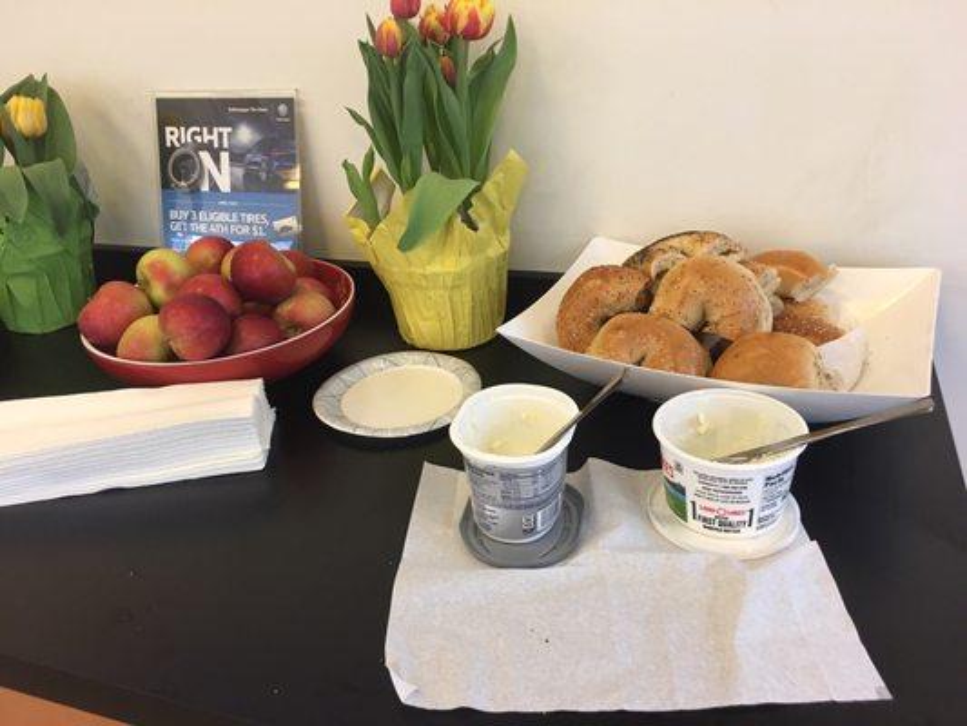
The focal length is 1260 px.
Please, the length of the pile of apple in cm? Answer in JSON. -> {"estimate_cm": 23.7}
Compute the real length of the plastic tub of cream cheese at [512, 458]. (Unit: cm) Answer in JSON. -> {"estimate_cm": 12.2}
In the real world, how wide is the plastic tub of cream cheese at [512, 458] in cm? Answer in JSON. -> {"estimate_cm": 8.0}
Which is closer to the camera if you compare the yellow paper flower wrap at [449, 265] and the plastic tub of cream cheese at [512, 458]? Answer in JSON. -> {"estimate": "plastic tub of cream cheese"}
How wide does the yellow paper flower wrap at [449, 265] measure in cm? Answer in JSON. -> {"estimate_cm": 17.1}
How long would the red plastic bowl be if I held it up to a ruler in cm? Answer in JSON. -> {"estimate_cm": 23.1}
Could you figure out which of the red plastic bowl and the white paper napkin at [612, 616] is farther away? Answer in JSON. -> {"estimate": "red plastic bowl"}
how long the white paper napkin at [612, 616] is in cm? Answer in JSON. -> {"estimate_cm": 33.5}
